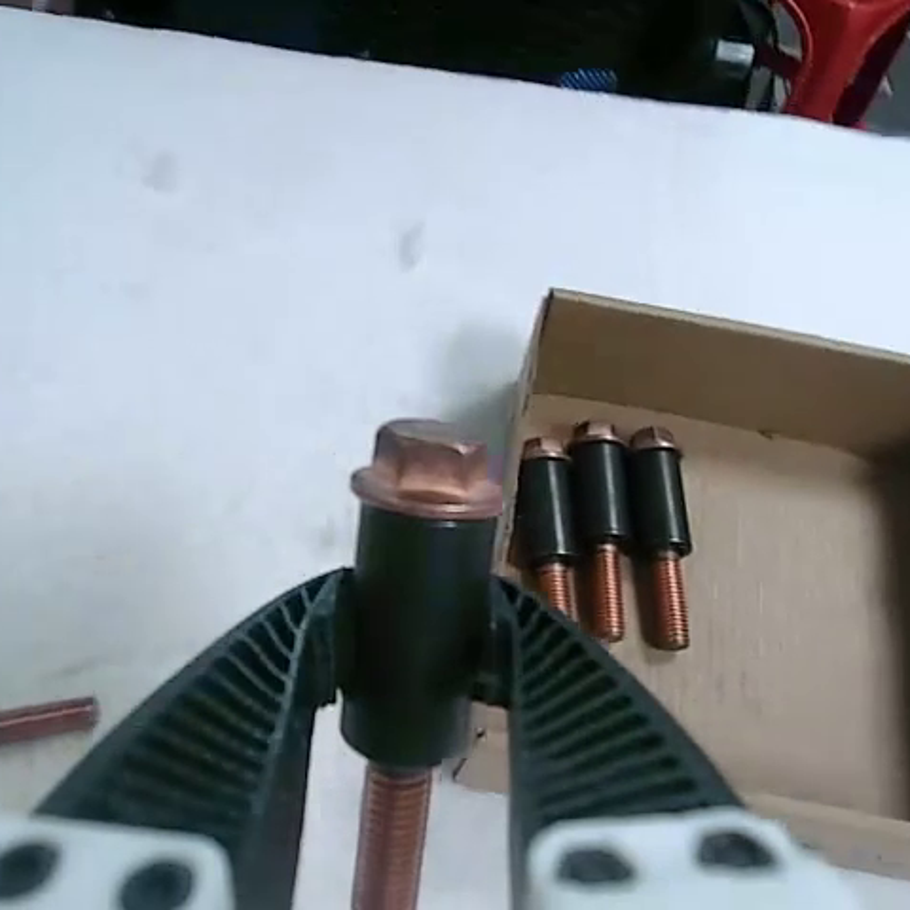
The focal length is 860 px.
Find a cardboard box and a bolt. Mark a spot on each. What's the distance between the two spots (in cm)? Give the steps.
Cardboard box: at (854, 677), depth ≈ 27.0 cm
Bolt: at (656, 482), depth ≈ 28.4 cm
Difference across the image ≈ 8.3 cm
Depth difference = 28.4 - 27.0 = 1.4 cm
Straight-line distance = √(difference across the image² + depth difference²) = √(8.3² + 1.4²) = 8.4 cm
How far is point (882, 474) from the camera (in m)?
0.31
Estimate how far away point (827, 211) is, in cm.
38.3
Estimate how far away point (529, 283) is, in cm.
34.9
